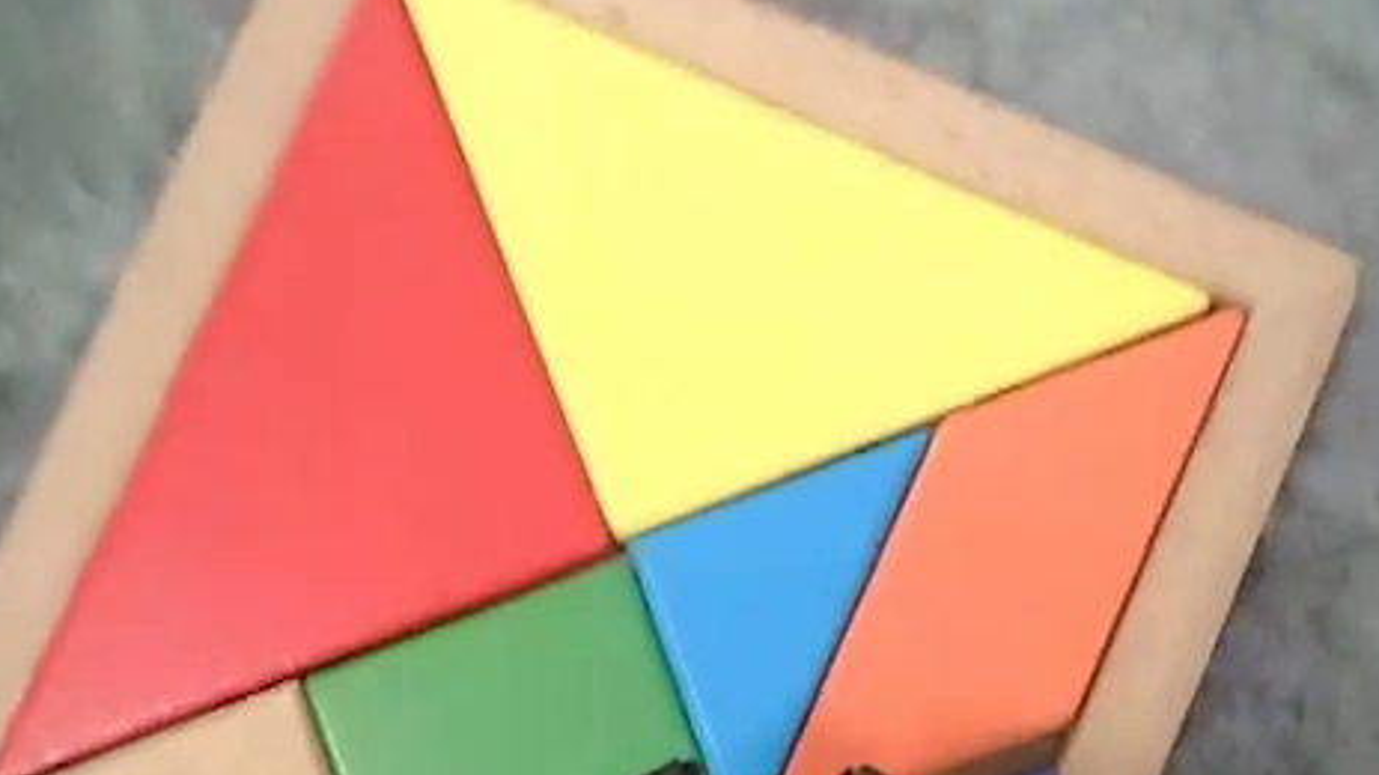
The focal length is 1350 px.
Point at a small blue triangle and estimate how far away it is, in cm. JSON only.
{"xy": [755, 582], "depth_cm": 14.5}
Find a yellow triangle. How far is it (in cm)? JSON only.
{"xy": [760, 296], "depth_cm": 14.7}
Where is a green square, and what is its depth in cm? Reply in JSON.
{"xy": [481, 728], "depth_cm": 14.3}
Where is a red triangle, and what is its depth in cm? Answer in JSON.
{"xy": [355, 475], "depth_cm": 14.6}
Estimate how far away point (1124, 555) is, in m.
0.146
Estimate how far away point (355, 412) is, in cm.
14.6
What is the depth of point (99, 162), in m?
0.165
